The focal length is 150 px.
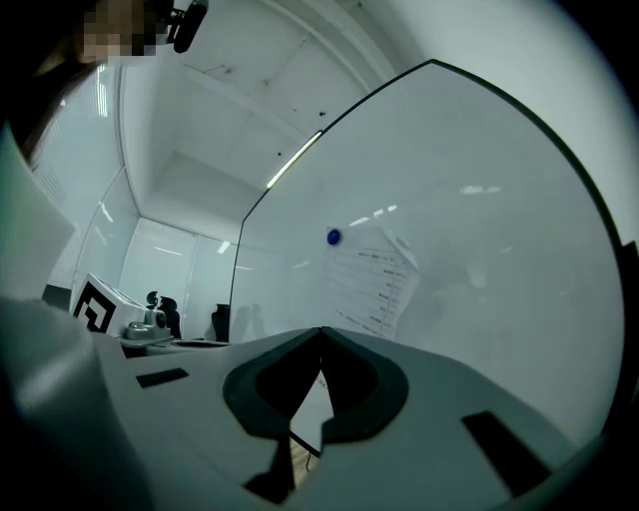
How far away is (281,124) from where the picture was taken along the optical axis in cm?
179.2

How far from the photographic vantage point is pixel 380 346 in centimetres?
7.3

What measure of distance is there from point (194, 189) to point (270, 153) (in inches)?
67.01

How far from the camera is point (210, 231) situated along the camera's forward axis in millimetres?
2511

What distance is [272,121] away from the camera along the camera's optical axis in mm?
1731

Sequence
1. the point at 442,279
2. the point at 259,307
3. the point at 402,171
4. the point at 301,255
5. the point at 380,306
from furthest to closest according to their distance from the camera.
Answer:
the point at 259,307 > the point at 301,255 > the point at 402,171 > the point at 380,306 > the point at 442,279

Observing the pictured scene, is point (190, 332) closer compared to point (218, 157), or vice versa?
point (190, 332)

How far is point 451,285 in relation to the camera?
13.6cm

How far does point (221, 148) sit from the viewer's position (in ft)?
7.027

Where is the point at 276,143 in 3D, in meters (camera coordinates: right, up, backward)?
(-0.777, 1.912, -2.207)

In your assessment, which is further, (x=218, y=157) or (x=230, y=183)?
(x=230, y=183)

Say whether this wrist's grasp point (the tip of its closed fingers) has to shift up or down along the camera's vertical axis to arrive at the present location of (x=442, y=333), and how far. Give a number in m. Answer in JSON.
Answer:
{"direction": "down", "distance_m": 0.036}

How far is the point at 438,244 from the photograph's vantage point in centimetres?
15.7

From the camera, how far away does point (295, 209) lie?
1.446ft

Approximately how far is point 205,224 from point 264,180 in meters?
1.547

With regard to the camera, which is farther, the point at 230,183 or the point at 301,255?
the point at 230,183

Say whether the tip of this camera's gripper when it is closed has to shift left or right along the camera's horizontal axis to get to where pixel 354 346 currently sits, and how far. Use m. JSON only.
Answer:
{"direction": "right", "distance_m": 0.026}

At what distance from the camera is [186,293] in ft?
6.525

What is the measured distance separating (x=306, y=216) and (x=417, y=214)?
10.58 inches

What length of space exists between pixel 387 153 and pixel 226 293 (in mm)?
3051

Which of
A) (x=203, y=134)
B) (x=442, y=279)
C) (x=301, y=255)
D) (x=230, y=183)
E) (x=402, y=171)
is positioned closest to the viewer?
(x=442, y=279)

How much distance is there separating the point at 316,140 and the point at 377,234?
480mm

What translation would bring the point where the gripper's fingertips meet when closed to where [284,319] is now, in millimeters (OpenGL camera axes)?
(-83, -108, -237)

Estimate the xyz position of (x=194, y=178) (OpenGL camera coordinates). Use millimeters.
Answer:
(-2603, 1553, -2358)

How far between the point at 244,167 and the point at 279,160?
2.548 feet

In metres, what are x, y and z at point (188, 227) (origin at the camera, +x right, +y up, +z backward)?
(-2.445, 0.491, -2.226)

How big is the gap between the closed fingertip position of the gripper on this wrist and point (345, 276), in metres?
0.149
